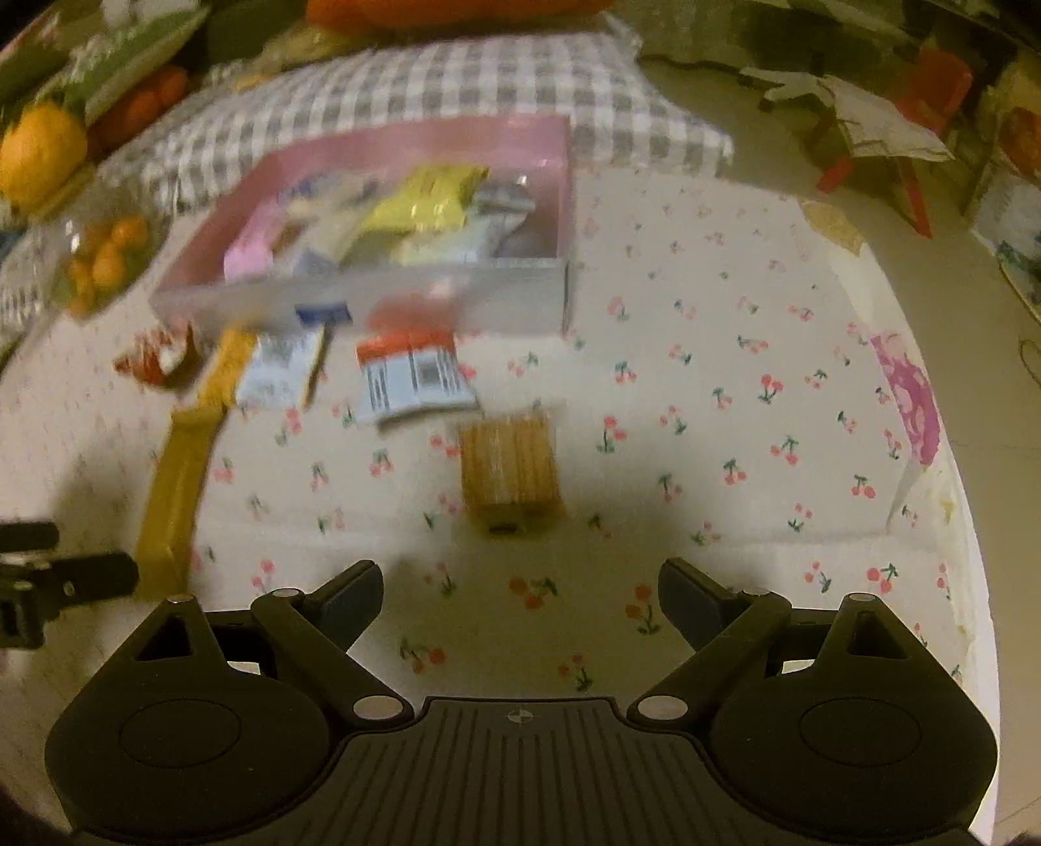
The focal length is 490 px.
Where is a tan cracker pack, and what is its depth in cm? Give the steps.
Location: (511, 474)
Edge pixels: (460, 481), (557, 468)
Span in the image = √((557 - 460)² + (481 - 468)²) = 98 px
Actual span ≈ 3.7 cm
Depth = focal length × actual span / span in the image = 490 × 3.7 / 98 = 18.5 cm
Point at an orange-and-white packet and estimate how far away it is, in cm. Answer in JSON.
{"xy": [280, 371], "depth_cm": 22.6}
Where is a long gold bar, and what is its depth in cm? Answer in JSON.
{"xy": [173, 494], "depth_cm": 19.4}
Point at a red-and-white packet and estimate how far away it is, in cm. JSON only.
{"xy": [409, 377], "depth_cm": 20.8}
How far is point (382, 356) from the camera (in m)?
0.237
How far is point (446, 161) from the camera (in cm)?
33.9
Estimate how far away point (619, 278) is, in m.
0.262
